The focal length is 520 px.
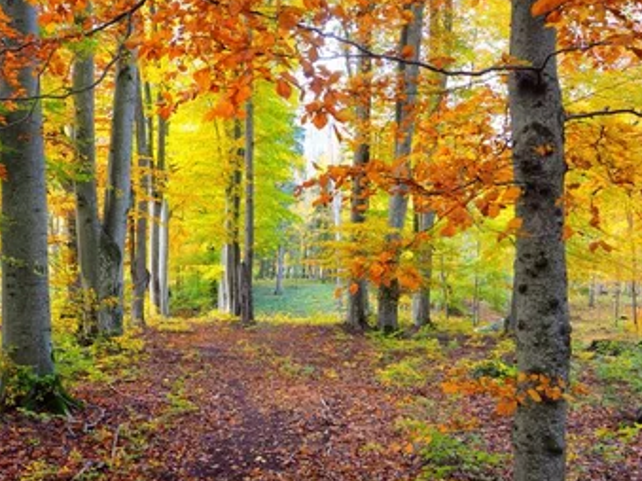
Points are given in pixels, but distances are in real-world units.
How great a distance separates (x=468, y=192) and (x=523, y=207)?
0.59 meters

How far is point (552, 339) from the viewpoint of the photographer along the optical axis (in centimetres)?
321

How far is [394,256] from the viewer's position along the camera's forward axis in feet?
10.2

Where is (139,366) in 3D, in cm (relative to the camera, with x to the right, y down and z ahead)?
(-317, 219, 872)

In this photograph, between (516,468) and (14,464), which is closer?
(516,468)

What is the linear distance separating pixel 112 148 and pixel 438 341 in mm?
8434

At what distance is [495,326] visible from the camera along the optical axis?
17.2 metres

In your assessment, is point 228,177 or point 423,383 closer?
point 423,383

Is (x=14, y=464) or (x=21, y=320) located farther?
(x=21, y=320)

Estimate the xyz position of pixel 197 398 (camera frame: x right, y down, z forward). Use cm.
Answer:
(-179, 228, 729)

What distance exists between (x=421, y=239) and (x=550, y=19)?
1.22 metres

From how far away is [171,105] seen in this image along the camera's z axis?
9.47ft

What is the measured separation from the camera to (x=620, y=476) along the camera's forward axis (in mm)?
5198

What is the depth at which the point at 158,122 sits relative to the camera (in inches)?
746

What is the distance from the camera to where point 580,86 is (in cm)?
1042

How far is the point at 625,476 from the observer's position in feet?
17.1

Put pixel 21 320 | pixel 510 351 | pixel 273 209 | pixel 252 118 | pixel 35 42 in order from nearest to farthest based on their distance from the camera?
1. pixel 35 42
2. pixel 21 320
3. pixel 510 351
4. pixel 252 118
5. pixel 273 209

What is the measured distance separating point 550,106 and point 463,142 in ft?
2.56

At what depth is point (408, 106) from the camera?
349 cm

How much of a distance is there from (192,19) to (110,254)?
8.03 meters

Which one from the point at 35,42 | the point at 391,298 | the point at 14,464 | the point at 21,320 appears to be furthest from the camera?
the point at 391,298

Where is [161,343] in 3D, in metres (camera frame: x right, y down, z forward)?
(-3.64, 2.35, 11.49)

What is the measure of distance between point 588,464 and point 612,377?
4.68 meters
